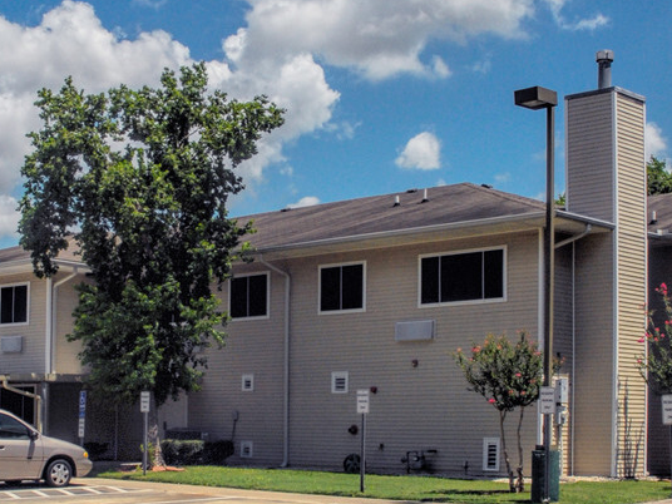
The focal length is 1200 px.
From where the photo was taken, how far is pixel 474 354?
23747 millimetres

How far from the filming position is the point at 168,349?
29826 millimetres

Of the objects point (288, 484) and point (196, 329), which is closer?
point (288, 484)

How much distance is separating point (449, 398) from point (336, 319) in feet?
13.6

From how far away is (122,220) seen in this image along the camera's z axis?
2859cm

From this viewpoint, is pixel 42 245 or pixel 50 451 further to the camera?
pixel 42 245

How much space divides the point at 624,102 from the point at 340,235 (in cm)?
770

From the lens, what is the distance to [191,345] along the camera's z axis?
30.3m

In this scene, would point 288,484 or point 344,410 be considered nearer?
point 288,484

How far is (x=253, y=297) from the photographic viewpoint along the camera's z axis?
33688 mm

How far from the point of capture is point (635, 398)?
27.7m

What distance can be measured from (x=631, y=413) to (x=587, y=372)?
134 cm

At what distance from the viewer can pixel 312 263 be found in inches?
1262

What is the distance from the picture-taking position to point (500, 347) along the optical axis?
23.1 metres

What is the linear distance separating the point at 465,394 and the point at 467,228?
3.89 meters

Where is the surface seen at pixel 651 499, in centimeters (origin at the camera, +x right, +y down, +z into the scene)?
(583, 459, 2233)

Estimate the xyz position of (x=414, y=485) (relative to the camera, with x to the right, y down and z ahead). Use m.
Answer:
(1.62, 4.83, 24.80)

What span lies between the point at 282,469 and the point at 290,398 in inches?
89.3

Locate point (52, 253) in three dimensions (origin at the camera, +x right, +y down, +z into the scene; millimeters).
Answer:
(-7254, 52, 30524)

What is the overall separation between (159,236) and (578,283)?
1015 cm

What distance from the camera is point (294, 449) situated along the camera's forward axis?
3167 centimetres
